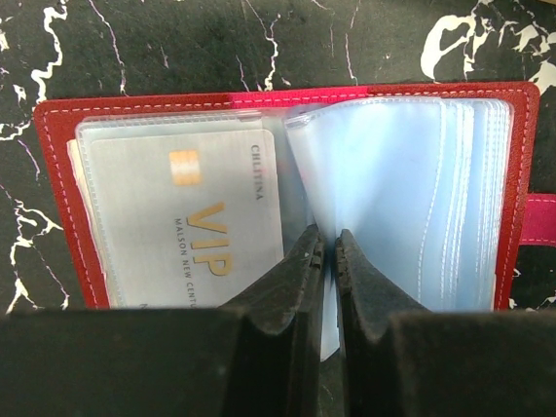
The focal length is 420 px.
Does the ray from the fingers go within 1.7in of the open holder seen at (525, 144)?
No.
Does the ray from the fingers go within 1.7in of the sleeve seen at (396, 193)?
Yes.
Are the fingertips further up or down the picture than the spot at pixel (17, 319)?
In the picture, the fingertips appear further up.
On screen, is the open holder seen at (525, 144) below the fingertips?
No.
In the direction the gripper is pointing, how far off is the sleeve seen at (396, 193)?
It's 0.008m.
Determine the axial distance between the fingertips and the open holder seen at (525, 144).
Approx. 0.023m.
